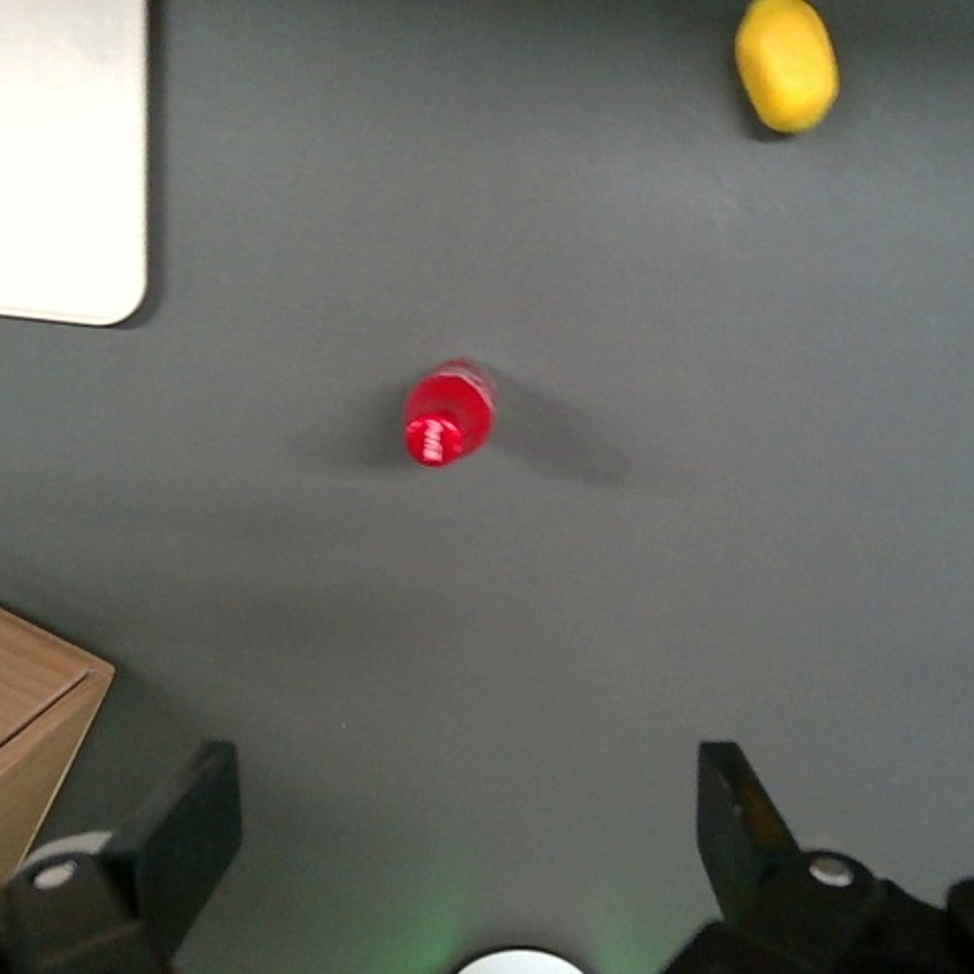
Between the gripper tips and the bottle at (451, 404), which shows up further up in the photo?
The bottle at (451, 404)
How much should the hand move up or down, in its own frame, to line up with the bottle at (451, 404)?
6.3cm up
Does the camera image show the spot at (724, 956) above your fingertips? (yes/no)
No
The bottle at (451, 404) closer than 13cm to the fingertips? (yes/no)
No
